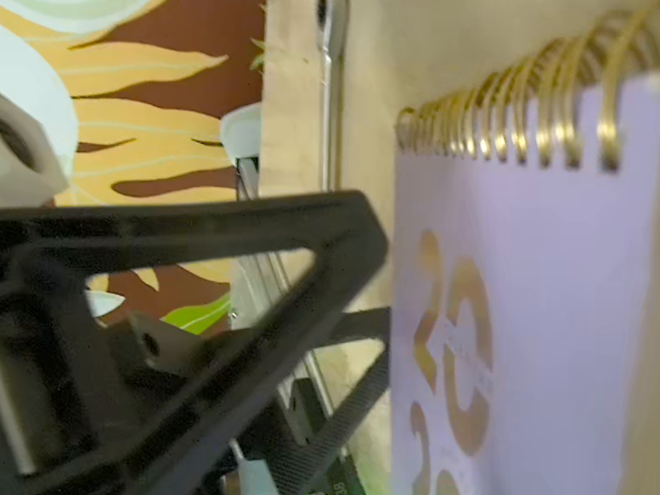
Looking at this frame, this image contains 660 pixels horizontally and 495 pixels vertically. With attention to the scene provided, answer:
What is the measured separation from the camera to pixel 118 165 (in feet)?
1.590

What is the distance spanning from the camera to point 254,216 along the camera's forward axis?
5.02 inches

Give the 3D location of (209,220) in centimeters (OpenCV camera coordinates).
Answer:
(-2.3, -0.4, 12.5)

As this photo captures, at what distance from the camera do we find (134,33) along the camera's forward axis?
0.435m

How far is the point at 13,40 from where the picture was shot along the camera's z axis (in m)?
0.419

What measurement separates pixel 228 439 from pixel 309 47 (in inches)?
9.24

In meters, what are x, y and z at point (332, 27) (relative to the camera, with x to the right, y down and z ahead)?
(0.004, -0.085, 0.259)

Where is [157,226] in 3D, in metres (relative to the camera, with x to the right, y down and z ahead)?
(-0.033, -0.003, 0.125)

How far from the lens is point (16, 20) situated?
0.412 meters

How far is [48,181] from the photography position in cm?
17.9

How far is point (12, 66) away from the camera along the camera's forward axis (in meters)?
0.426

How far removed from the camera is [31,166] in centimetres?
17.5

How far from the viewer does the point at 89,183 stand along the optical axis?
1.596ft
